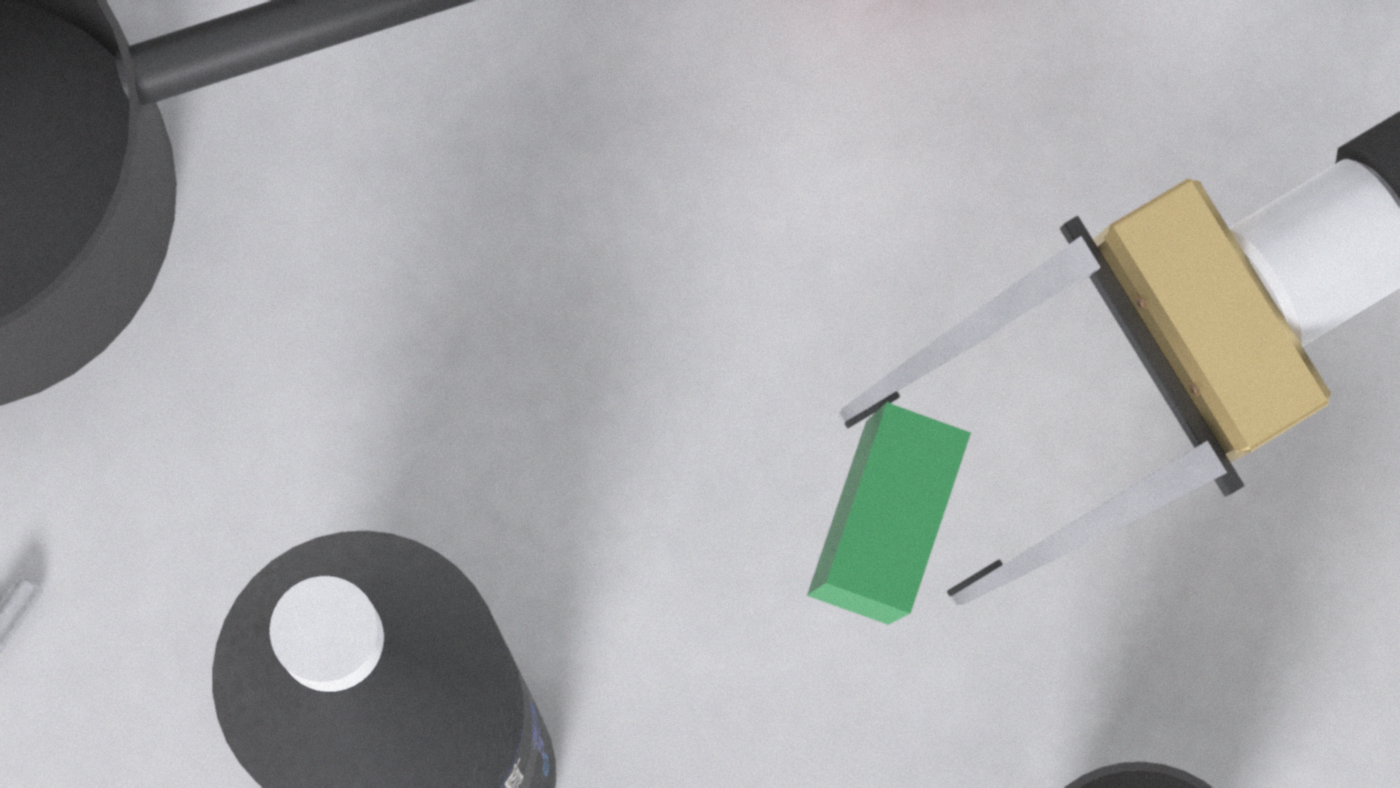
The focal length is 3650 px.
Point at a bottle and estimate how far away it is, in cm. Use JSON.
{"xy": [373, 674], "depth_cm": 103.7}
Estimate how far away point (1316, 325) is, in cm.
123.0
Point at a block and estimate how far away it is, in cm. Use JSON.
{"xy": [889, 514], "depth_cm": 119.4}
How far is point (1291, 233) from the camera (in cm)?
122.5
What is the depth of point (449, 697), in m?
1.072
